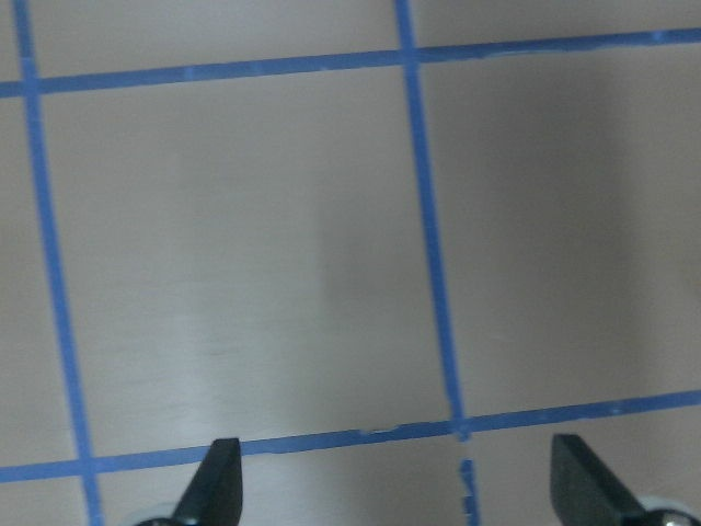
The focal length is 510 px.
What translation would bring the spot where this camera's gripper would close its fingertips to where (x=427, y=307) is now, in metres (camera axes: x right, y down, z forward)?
(0.036, -0.030, 0.169)

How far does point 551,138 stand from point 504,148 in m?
0.032

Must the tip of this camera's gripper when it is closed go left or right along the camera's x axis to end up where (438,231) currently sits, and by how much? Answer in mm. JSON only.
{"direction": "right", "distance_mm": 43}

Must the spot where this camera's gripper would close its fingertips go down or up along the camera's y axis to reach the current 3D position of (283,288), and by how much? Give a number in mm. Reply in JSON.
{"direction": "up", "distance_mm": 42}

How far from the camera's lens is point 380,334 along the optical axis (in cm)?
32.8

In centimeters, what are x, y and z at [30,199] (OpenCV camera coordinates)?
(-20.2, -4.1, 31.7)

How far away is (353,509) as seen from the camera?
0.329 metres

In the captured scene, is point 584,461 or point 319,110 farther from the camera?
point 319,110

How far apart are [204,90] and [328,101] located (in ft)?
0.257

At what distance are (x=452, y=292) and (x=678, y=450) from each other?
185 millimetres

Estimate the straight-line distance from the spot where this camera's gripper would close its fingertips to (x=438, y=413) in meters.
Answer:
0.180

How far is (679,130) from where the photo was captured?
33.5 cm

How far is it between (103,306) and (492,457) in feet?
0.879

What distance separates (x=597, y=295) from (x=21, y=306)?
369mm

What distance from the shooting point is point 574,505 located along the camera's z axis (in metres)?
0.129

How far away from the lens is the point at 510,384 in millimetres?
332

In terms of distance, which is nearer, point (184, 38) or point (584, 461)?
point (584, 461)

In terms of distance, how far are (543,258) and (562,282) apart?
20 mm

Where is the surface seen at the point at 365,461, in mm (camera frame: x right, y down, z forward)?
(8, 127, 329)

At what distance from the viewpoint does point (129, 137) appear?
12.57 inches

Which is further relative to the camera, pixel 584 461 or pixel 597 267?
pixel 597 267

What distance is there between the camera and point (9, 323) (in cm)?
31.8

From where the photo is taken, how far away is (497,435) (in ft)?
1.090

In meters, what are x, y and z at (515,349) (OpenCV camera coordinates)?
(0.106, 0.055, 0.332)

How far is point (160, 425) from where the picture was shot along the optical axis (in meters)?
0.323
